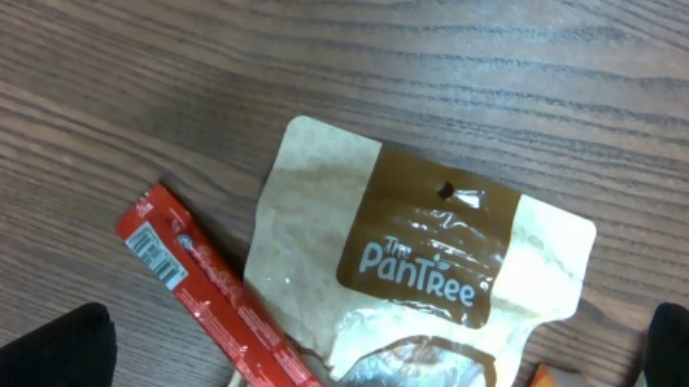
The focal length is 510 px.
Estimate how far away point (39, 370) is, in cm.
7.5
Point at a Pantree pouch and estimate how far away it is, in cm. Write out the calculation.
Position in the image: (412, 263)
Edges: (253, 242), (527, 336)
Apparent span = √((527 - 253)² + (336 - 242)²) = 290 px
Actual span ≈ 13.4 cm
Distance = focal length × actual span / apparent span = 510 × 13.4 / 290 = 23.6 cm
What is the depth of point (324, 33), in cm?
22.6
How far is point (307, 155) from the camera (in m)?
0.231
